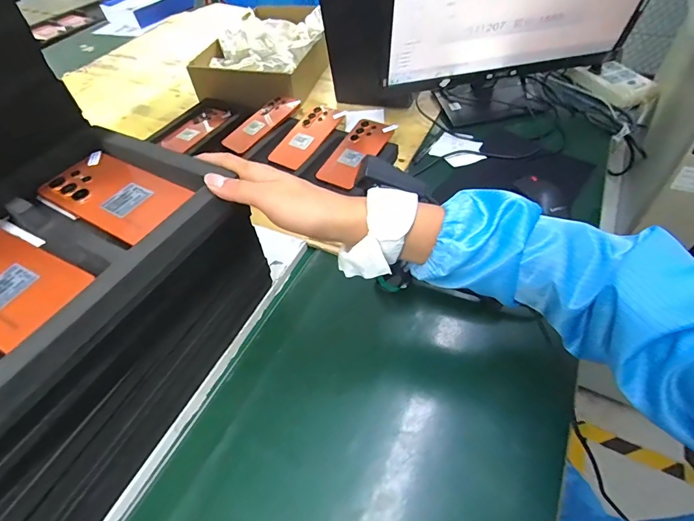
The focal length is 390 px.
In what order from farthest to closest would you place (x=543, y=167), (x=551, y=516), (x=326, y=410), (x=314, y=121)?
1. (x=314, y=121)
2. (x=543, y=167)
3. (x=326, y=410)
4. (x=551, y=516)

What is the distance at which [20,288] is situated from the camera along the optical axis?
0.31 meters

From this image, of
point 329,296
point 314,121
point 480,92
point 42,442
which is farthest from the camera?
point 480,92

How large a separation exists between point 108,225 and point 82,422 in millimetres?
173

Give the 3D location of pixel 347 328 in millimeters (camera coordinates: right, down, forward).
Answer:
(0, 94, 534)

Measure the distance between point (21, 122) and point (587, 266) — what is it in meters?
0.69

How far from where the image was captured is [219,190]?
347 millimetres

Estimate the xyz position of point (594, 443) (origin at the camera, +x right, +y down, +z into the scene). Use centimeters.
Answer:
(68.2, 50.2, 106.3)

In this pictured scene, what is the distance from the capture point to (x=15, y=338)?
283 mm

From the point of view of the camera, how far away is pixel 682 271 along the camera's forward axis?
0.31 metres

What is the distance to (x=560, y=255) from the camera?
1.114ft

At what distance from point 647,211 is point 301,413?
0.68 metres

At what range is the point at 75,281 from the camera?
0.32m

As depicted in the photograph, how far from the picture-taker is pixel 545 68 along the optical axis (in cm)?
86.2

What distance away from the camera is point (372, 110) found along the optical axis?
0.84 metres

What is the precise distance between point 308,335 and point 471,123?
0.57 m

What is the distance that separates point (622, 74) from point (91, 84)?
1322mm

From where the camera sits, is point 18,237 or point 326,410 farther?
point 326,410

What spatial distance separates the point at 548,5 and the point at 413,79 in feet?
1.01

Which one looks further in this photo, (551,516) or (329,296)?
(329,296)

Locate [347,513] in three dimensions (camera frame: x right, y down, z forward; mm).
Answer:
(0, 260, 398)

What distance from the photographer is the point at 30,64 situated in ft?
1.66

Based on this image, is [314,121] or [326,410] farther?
[314,121]
